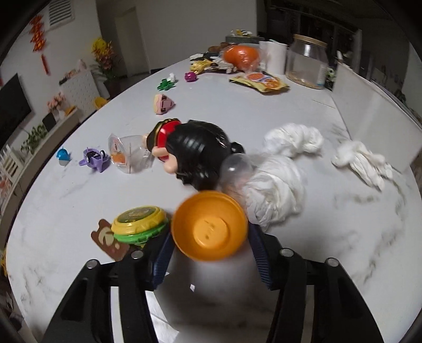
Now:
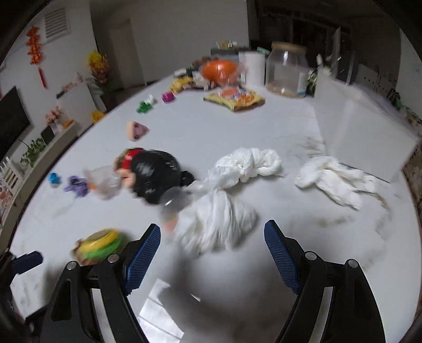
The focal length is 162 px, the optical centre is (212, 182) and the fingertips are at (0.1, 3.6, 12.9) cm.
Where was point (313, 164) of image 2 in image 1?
[348, 146]
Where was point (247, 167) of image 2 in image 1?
[298, 141]
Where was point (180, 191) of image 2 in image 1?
[243, 158]
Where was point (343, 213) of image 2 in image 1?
[372, 193]
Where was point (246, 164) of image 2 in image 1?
[298, 138]
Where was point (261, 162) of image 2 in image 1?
[308, 138]
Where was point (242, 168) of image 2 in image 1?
[294, 142]
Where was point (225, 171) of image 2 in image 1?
[281, 142]
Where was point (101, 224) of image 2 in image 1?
[131, 203]
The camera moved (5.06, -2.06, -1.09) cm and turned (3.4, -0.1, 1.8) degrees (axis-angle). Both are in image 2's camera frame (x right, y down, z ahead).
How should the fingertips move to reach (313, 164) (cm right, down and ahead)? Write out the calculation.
In image 1: (348, 146)
Lens distortion: too large to triangulate
Estimated depth ≈ 15.0 cm
Right of the camera ≈ 10.9 cm
Down from the camera ≈ -2.0 cm
From the fingertips = (right, down, depth) − fingertips = (10.9, -2.0, 15.0) − (0.1, 3.6, 12.9) = (10.8, -5.6, 2.1) cm
Between the fingers? no
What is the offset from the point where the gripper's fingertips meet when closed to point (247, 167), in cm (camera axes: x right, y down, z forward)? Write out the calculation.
In image 1: (298, 141)
Lens distortion: too large to triangulate
Estimated depth ≈ 15.1 cm
Right of the camera = (x − centre x) × depth / focal length = (247 − 212) × 15.1 / 162 = 3.3 cm
Down from the camera = (y − centre y) × depth / focal length = (167 − 182) × 15.1 / 162 = -1.4 cm
From the fingertips = (right, down, depth) − fingertips = (3.3, -1.4, 15.1) − (0.1, 3.6, 12.9) = (3.2, -5.0, 2.2) cm
Between the fingers? no
